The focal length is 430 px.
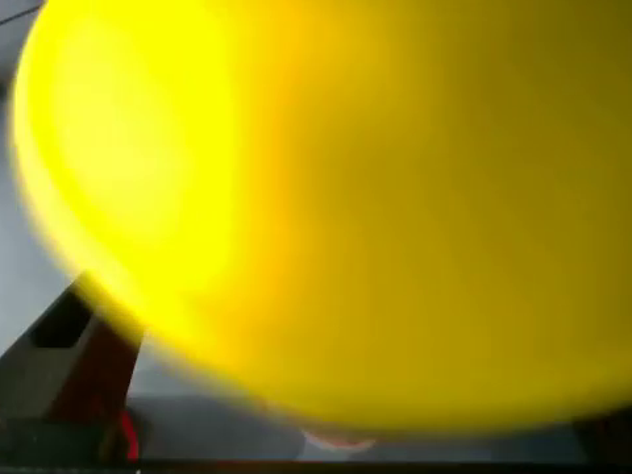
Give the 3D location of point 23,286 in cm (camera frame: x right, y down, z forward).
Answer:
(-17.7, 3.0, 25.8)

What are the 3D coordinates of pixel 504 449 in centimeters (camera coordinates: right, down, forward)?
(8.9, 10.0, 21.1)

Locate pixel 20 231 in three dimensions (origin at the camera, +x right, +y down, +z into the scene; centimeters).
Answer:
(-19.3, -0.4, 27.8)

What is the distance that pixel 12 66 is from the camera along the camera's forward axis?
355 mm

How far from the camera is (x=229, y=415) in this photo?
22.1 cm

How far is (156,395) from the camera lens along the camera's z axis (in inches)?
8.94

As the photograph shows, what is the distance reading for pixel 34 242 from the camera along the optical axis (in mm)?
274

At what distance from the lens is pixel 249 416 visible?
8.66 inches

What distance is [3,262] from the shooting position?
0.873 feet

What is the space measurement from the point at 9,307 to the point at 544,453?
295mm

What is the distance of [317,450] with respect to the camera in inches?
8.31

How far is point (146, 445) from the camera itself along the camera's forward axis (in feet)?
0.704

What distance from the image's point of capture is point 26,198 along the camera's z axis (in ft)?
0.955
